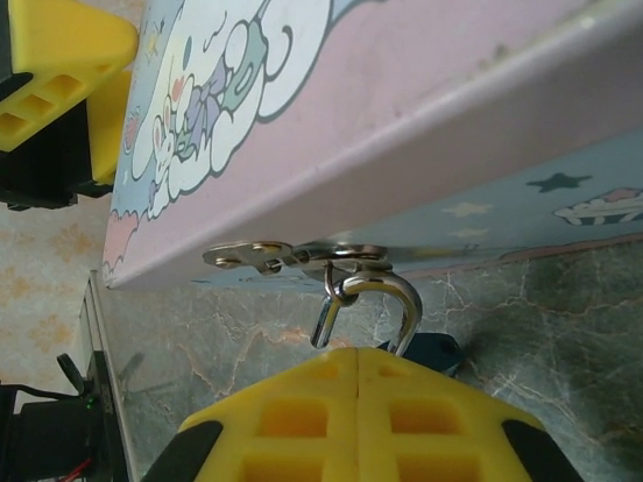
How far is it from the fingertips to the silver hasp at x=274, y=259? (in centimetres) 3.1 cm.
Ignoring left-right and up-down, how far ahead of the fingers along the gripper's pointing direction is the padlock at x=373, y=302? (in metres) 0.051 m.
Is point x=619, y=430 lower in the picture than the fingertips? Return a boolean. True.
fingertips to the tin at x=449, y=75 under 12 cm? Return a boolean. True
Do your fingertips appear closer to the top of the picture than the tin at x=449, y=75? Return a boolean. False.
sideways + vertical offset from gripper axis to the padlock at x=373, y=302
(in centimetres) Right: 0.4 cm, then down: 2.4 cm.
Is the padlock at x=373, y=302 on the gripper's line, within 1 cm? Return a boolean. False
